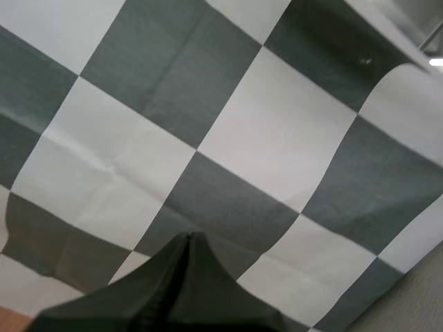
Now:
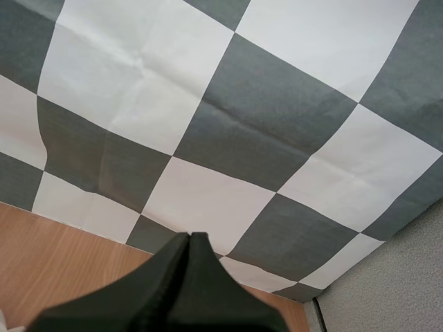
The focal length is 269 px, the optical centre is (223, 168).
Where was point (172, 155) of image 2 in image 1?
[132, 250]
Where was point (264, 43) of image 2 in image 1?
[220, 162]
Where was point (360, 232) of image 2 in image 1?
[311, 327]
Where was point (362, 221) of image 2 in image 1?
[312, 317]
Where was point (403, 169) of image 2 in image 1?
[344, 269]
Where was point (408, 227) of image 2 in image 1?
[357, 322]
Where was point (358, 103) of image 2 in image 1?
[300, 213]
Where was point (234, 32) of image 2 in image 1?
[196, 150]
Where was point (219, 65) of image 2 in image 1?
[180, 176]
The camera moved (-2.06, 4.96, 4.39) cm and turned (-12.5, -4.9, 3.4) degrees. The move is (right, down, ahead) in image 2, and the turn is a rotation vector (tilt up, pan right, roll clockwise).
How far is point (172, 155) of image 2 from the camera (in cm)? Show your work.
Match in image 1: (132, 250)
Lens distortion: small
Without the rotation = (132, 250) rotated by (12.5, 4.9, -3.4) degrees = (163, 192)
Shift in y = 192 - 155 = 37 px
Pixels from centre = 192 - 168 = 24 px
Depth = (focal length * move down - pixels from centre * move ahead) / shift = (269 * 4.96 - 24 * 4.39) / 37 = (1334.24 - 105.36) / 37 = 1228.88 / 37 = 33.2 cm
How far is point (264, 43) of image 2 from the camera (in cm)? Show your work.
Match in image 1: (220, 162)
Lens distortion: small
Without the rotation = (220, 162) rotated by (12.5, 4.9, -3.4) degrees = (241, 101)
Shift in y = 101 - 43 = 58 px
Pixels from centre = 101 - 168 = -67 px
Depth = (focal length * move down - pixels from centre * move ahead) / shift = (269 * 4.96 - (-67) * 4.39) / 58 = (1334.24 - (-294.13)) / 58 = 1628.37 / 58 = 28.1 cm
